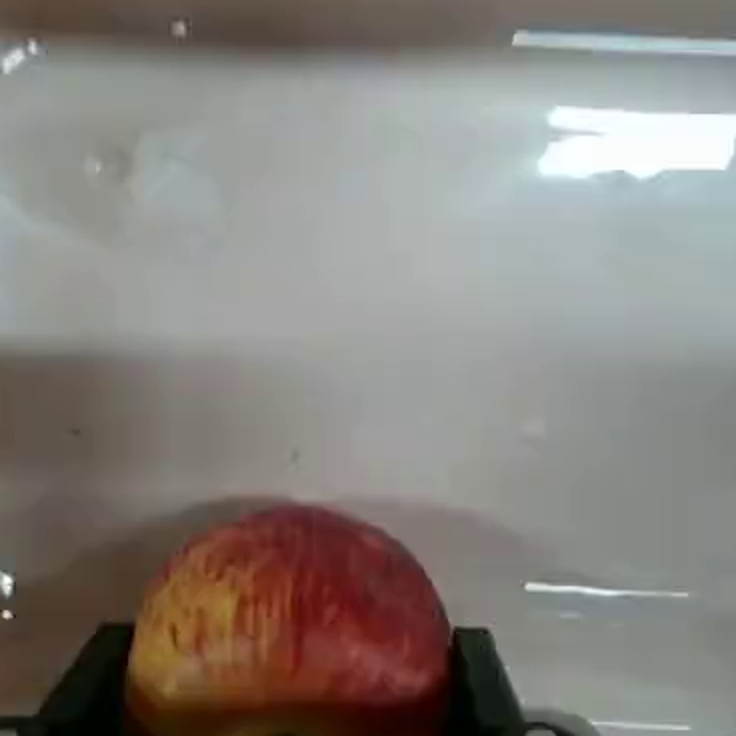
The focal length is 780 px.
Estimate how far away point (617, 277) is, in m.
0.182
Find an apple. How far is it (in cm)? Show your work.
Pixel: (285, 695)
Endpoints: (127, 688), (447, 688)
Span in the image = 447 - 127 = 320 px
Physical span ~ 5.3 cm
Distance from the camera = focal length * physical span / span in the image = 780 * 5.3 / 320 = 12.9 cm
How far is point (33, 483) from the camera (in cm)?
19.6
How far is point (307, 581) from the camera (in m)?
0.128
